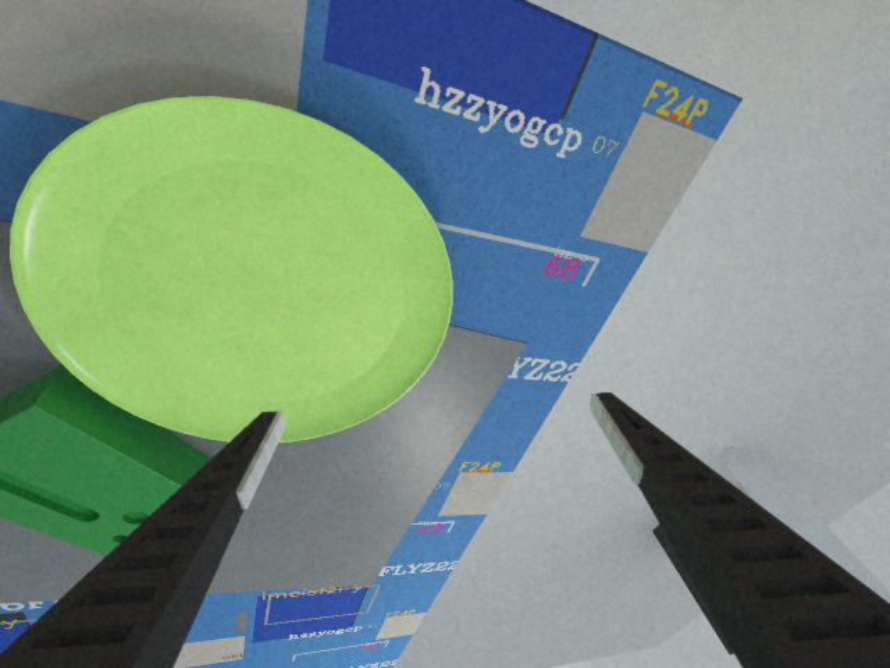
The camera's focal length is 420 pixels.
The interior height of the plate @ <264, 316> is 1.1 cm.
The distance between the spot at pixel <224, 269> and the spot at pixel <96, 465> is 13.5 cm.
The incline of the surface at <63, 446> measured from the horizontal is 0 deg.
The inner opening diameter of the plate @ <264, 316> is 19.7 cm.
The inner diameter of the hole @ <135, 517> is 1.4 cm.
